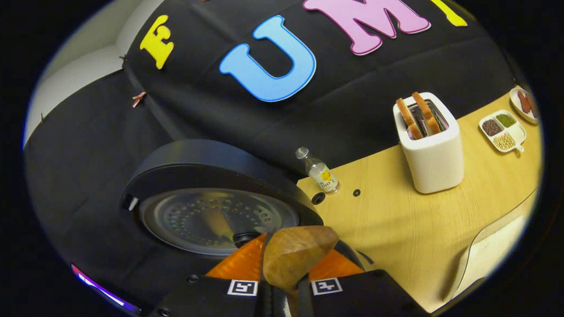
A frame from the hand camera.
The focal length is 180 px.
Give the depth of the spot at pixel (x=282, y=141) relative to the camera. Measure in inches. About 26.2 in from the camera.
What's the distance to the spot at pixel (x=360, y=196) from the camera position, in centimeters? Maybe 47.1 cm.
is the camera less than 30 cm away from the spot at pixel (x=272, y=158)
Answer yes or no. No
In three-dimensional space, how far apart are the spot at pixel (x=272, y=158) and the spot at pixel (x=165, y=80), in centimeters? About 70.3 cm apart.
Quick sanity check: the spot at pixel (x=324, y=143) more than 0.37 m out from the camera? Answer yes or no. Yes
